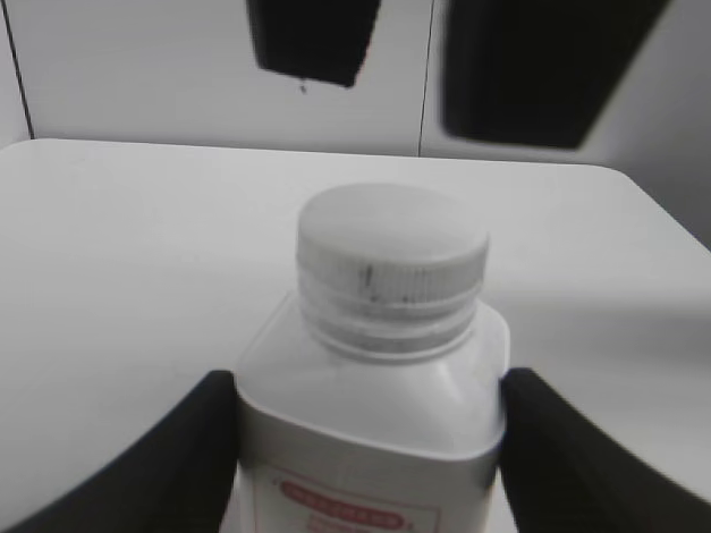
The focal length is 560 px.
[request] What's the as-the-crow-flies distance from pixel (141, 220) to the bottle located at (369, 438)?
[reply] About 38.1 cm
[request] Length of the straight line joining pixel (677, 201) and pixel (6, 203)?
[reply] About 62.5 cm
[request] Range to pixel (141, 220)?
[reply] About 43.0 cm
